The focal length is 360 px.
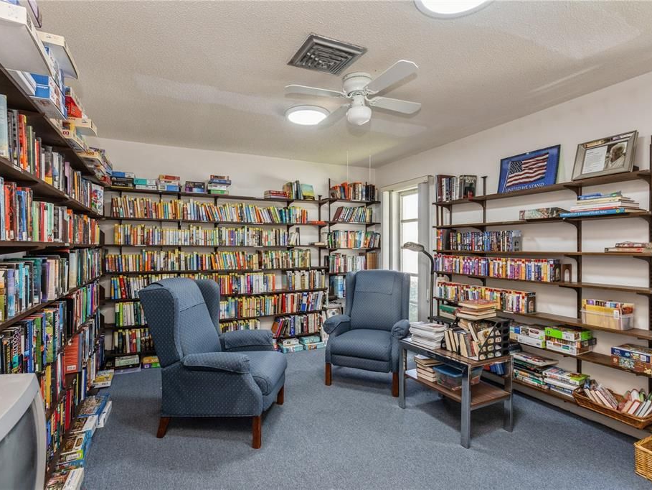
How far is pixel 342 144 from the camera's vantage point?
169 inches

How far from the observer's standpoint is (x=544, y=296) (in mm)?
3284

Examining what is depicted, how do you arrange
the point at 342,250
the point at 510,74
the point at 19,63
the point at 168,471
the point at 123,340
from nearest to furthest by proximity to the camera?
the point at 19,63 < the point at 168,471 < the point at 510,74 < the point at 123,340 < the point at 342,250

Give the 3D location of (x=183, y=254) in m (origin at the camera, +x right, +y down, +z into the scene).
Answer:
(-1.67, 0.11, 4.12)

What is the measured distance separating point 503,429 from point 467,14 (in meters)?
2.69

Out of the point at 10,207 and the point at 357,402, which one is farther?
the point at 357,402

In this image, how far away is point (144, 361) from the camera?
12.7 feet

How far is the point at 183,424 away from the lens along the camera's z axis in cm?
262

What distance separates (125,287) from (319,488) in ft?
9.91

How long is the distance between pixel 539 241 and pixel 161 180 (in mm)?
3999

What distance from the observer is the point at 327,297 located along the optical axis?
4978 mm

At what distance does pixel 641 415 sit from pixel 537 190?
179 centimetres

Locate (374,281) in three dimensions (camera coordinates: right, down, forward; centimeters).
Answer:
(52, 39, 387)

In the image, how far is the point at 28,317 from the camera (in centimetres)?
172

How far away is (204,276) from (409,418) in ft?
8.90

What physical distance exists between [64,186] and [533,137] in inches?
150

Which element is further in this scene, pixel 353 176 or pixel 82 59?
pixel 353 176

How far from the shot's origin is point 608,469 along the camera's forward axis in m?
2.18

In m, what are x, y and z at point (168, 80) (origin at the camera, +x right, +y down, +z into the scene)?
(-1.16, -1.20, 2.59)

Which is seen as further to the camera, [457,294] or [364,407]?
[457,294]

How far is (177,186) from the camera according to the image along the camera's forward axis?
13.5 feet

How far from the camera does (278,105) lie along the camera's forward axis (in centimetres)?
306

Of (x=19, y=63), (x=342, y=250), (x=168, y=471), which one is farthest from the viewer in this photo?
(x=342, y=250)
